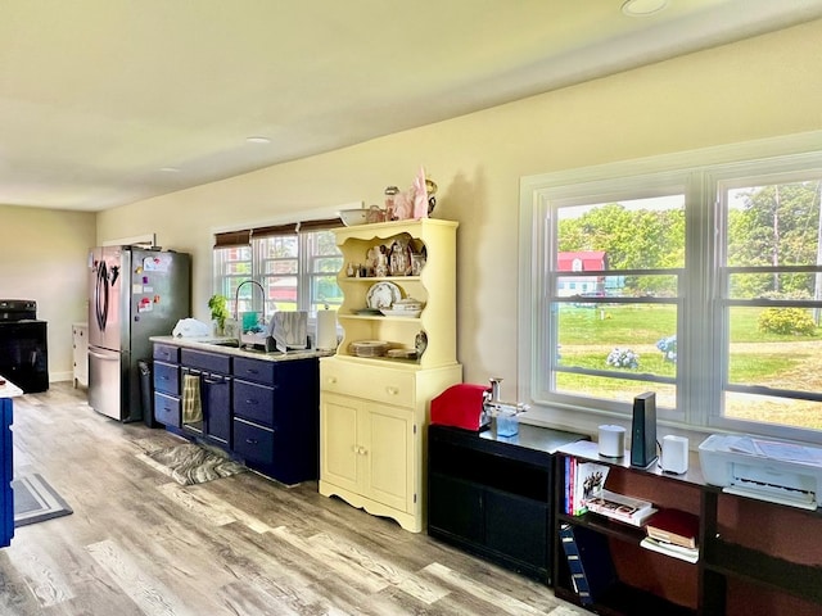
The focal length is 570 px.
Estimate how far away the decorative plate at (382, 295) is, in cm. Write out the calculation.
Edges: (366, 296), (402, 296)
Real size ≈ 23.3 cm
Size in the image = 402 − 366 = 36 px
Distance from the camera = focal length × real size ÷ size in the image = 570 × 23.3 ÷ 36 = 368.9 cm
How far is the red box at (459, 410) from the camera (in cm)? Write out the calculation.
Edges: (429, 408), (484, 408)
Real size ≈ 29.2 cm
Size in the image = 484 − 429 = 55 px
Distance from the camera = focal length × real size ÷ size in the image = 570 × 29.2 ÷ 55 = 302.6 cm
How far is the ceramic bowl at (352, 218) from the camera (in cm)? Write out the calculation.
Edges: (339, 217), (368, 215)
Real size ≈ 18.3 cm
Size in the image = √((368 − 339)² + (217 − 215)²) = 29 px
Distance from the camera = focal length × real size ÷ size in the image = 570 × 18.3 ÷ 29 = 359.7 cm
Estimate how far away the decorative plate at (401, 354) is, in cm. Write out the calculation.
Edges: (386, 353), (416, 355)
Real size ≈ 18.8 cm
Size in the image = √((416 − 386)² + (355 − 353)²) = 30 px
Distance from the camera = focal length × real size ÷ size in the image = 570 × 18.8 ÷ 30 = 357.2 cm
